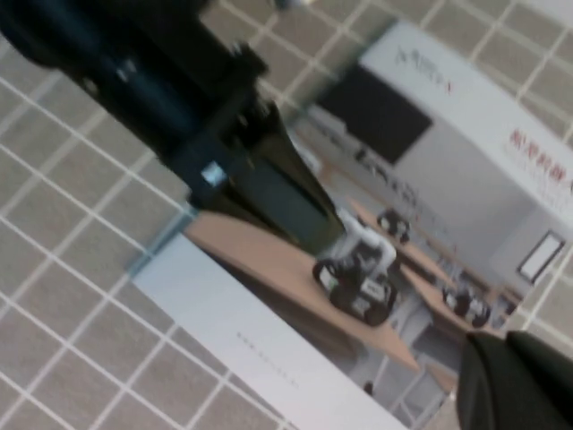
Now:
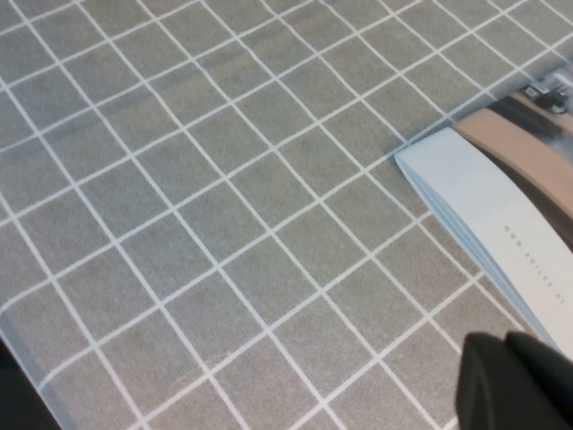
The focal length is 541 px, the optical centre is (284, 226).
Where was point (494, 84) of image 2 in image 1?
hidden
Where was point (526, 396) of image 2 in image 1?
on the gripper
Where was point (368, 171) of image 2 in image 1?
[112, 296]
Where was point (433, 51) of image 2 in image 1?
hidden
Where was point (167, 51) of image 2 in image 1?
out of view
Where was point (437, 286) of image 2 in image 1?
[194, 401]
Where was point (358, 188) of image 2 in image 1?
[107, 320]
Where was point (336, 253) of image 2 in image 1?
[96, 397]
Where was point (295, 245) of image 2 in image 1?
[55, 401]
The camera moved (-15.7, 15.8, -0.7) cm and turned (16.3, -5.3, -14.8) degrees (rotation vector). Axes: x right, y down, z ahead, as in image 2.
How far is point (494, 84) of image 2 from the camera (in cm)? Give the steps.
Same point in image 1: hidden, so can't triangulate
Depth by eye ≈ 39.4 cm
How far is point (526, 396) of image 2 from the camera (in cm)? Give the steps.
Same point in image 1: it moves with the camera, so can't triangulate
Depth by eye ≈ 8.8 cm
